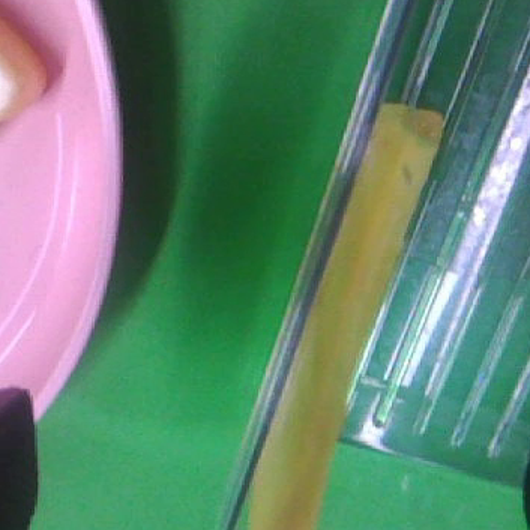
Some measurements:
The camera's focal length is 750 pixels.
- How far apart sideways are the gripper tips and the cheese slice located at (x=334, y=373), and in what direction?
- right by 0.007m
